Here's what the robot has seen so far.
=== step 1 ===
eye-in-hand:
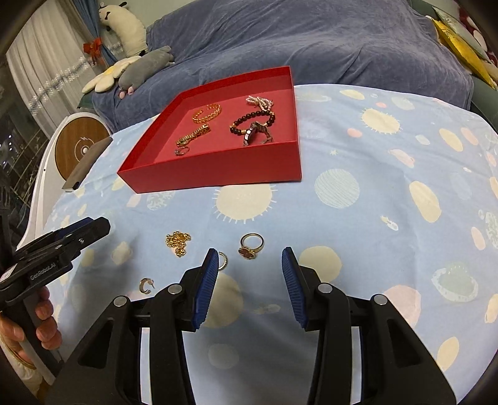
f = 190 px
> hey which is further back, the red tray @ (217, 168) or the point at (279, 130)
point at (279, 130)
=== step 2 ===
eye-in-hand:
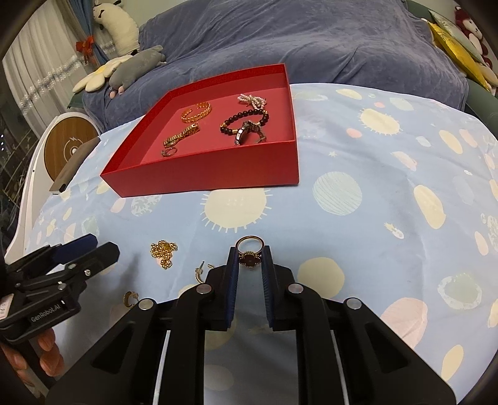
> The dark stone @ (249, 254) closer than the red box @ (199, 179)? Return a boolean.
true
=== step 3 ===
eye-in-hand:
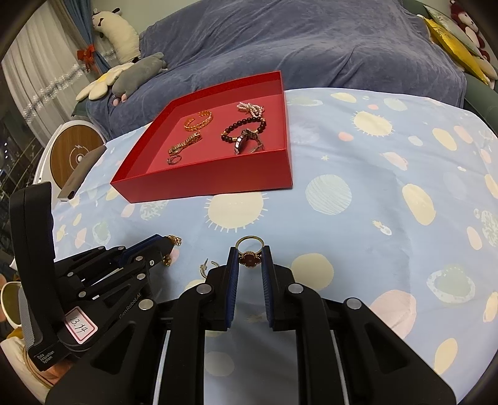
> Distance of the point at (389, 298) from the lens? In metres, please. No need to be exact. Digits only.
0.10
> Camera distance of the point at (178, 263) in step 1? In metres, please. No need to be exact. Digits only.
0.17
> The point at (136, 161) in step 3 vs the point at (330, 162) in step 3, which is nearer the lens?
point at (330, 162) in step 3
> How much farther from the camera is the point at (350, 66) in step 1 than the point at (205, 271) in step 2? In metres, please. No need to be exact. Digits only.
0.38
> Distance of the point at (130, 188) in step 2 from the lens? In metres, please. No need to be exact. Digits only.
0.21
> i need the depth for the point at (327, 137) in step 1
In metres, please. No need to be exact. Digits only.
0.21
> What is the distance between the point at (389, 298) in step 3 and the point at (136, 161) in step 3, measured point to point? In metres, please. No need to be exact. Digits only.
0.36
